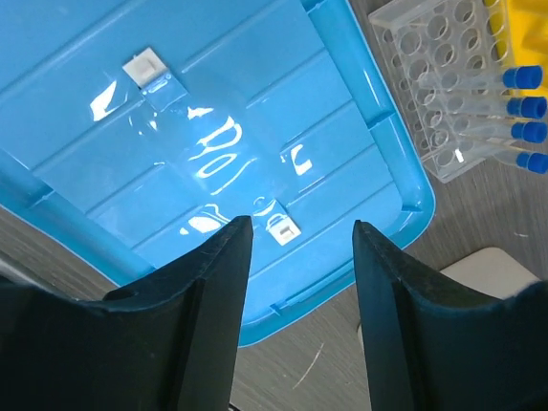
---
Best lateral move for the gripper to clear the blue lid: left.
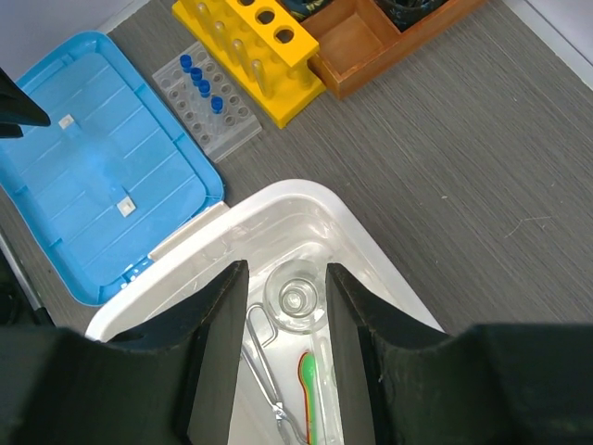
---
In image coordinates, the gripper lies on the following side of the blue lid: right.
